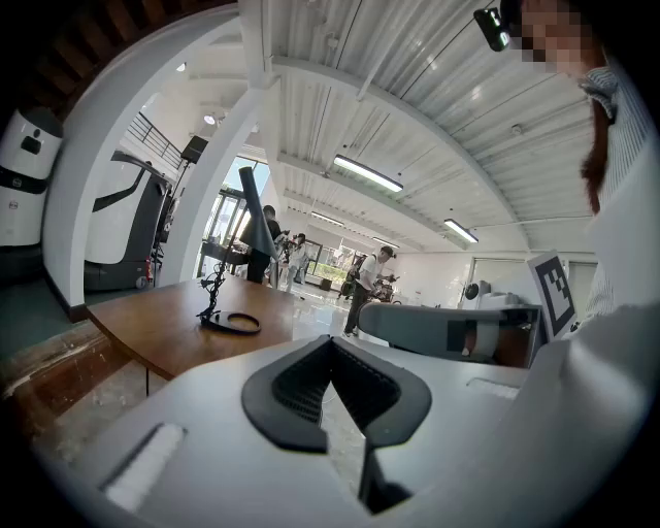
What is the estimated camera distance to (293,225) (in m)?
5.42

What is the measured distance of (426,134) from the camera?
1.29m

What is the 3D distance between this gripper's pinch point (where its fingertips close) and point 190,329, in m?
0.52

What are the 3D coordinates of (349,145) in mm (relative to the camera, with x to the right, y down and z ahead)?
(318, -1826, 2112)

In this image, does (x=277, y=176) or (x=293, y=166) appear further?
(x=277, y=176)

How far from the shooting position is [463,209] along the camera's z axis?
8.187 ft

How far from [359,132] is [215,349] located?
261.3cm

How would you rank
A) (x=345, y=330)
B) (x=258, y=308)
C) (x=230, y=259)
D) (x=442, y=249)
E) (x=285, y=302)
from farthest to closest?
1. (x=442, y=249)
2. (x=345, y=330)
3. (x=230, y=259)
4. (x=285, y=302)
5. (x=258, y=308)

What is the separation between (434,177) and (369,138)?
1.24 metres

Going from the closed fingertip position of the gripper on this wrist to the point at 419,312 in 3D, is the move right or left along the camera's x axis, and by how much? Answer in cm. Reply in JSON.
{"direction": "right", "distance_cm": 5.3}

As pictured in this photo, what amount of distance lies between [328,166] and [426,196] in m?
1.99

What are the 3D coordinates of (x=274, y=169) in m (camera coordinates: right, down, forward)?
(-1.193, -2.035, 3.047)

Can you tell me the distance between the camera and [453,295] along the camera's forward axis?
388.7 centimetres

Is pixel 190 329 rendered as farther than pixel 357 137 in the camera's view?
No

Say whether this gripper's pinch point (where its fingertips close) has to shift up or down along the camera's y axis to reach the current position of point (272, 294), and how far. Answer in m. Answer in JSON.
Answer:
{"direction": "down", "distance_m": 0.181}

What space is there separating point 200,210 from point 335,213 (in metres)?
3.94

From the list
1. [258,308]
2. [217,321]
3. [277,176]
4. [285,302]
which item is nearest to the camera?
[217,321]

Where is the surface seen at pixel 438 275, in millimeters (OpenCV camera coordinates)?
(3605, 472, 4481)

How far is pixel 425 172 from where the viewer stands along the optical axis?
2.08 metres

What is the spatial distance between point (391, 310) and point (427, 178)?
118.91 inches

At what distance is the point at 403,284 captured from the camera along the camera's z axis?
5.57m

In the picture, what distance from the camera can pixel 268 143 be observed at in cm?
216.4

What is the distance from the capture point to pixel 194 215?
105.3cm

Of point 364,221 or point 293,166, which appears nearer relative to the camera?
point 293,166

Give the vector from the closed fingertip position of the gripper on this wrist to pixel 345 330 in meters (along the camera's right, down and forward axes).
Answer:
(0.294, 1.171, 2.500)

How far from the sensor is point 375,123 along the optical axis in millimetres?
1543

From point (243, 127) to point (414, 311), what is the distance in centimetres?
192.1
